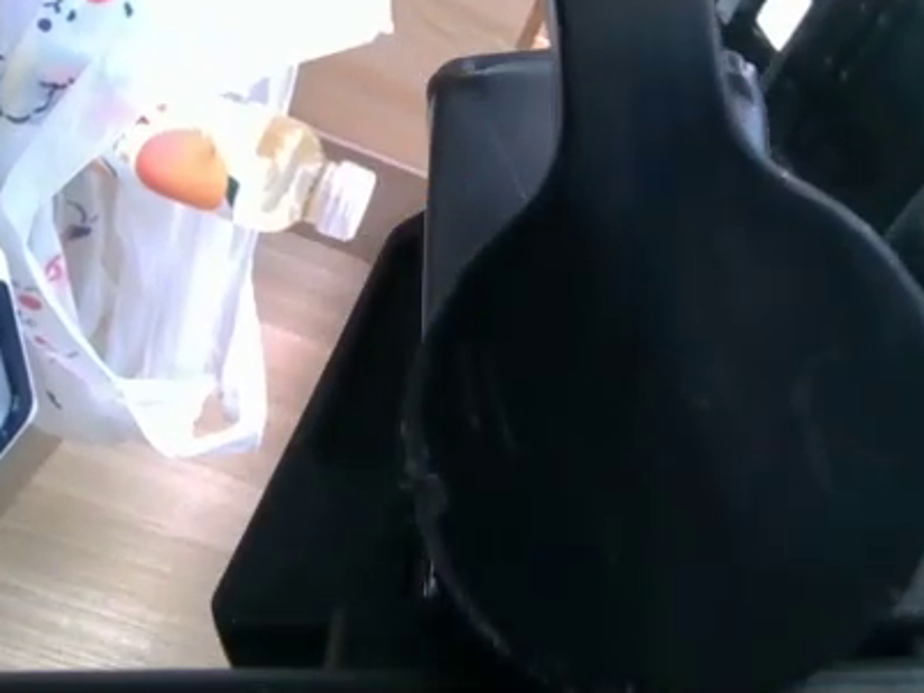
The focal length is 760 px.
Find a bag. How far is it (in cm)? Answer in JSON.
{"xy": [167, 5], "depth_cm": 34.0}
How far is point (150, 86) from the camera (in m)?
0.341
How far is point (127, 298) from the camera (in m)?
0.509
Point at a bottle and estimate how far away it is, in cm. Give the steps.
Location: (224, 155)
Endpoints: (225, 216), (265, 109)
Size in pixels = sqrt((265 - 225)^2 + (216 - 109)^2) = 114 px
Real size ≈ 6.0 cm
Distance from the camera = focal length * real size / size in pixels = 760 * 6.0 / 114 = 40.0 cm
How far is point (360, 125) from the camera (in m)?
0.878
